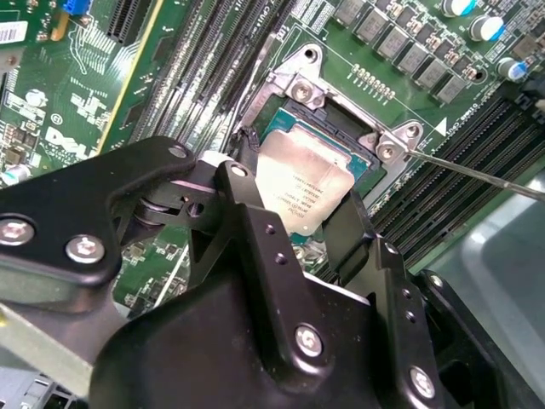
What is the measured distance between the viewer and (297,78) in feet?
0.446

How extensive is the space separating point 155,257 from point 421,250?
15.0 cm

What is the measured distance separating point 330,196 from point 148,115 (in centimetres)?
9.0

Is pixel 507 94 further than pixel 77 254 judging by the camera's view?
Yes

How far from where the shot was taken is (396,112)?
0.146m

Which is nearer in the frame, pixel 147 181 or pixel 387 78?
pixel 147 181

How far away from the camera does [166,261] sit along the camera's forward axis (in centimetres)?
19.9

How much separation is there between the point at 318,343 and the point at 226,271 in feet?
0.092

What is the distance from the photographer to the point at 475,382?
90mm

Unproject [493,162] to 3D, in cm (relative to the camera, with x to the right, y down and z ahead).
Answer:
(10.1, -1.8, 15.2)

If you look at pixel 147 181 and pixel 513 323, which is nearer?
pixel 147 181

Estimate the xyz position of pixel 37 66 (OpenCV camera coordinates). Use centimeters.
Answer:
(-10.2, -5.9, 14.5)

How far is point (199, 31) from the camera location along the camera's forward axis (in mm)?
133

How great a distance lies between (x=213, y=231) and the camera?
0.376 ft

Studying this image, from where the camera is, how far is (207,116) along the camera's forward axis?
0.150m

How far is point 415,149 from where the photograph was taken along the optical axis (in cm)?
15.4

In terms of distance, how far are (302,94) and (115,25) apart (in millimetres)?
76
